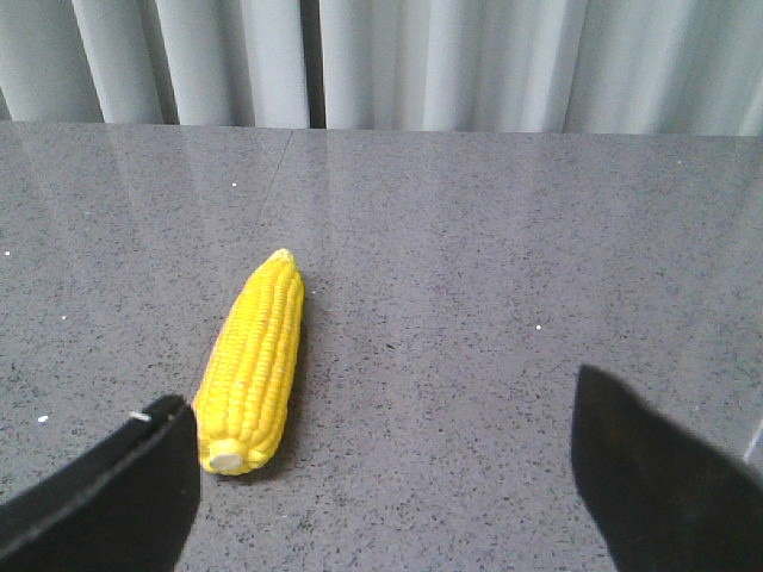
### Tell me the sideways distance I'd have to cover to line up with the corn. Measure in millimeters. A rough figure will do. Return JSON. Use signs: + is left.
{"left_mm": 73}

### Report the distance the corn lies ahead of the fingertips along the gripper's heading. Measure in millimeters. A rough figure will do. Return JSON.
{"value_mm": 155}

